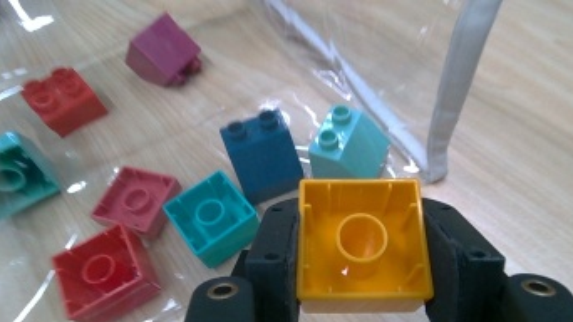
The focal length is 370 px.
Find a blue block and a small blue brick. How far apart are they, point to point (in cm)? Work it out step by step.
Blue block: pixel (258, 143), depth ≈ 17.3 cm
Small blue brick: pixel (349, 145), depth ≈ 17.1 cm
Gap across the image ≈ 4.3 cm
Depth gap = 17.3 − 17.1 = 0.2 cm
Straight-line distance = √(gap across the image² + depth gap²) = √(4.3² + 0.2²) = 4.3 cm
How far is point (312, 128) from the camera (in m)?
0.214
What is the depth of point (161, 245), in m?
0.180
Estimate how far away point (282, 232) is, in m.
0.084
